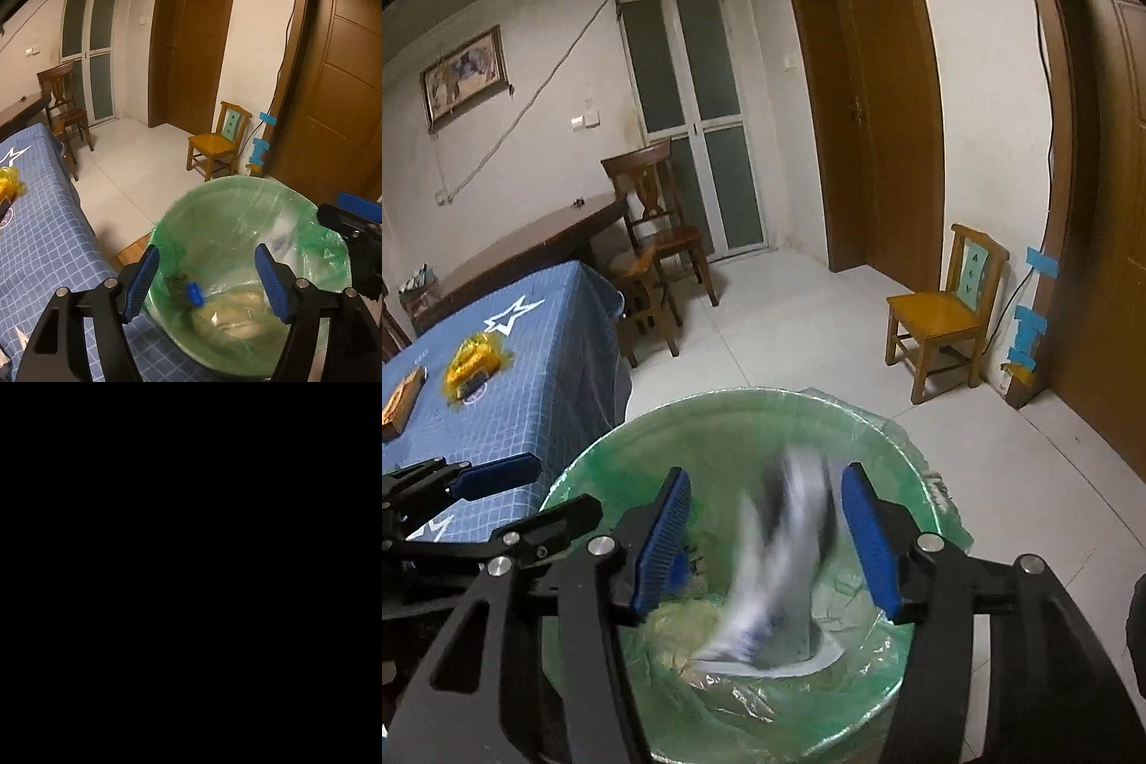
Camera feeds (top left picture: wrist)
Looking at this photo, is the green liner @ 236,212 farther from the camera than the small wooden chair @ 215,141?
A: No B: Yes
-> A: No
Between the small wooden chair @ 215,141 and the green liner @ 236,212, what's the distance?
A: 0.610 metres B: 1.028 metres
-> B: 1.028 metres
What depth would a depth sensor at the camera report for the point at 172,169?
A: 1.355 metres B: 0.403 metres C: 0.904 metres D: 0.603 metres
-> A: 1.355 metres
Tell me the distance from the viewpoint to the point at 211,175.
A: 2.169 metres B: 1.144 metres
-> B: 1.144 metres
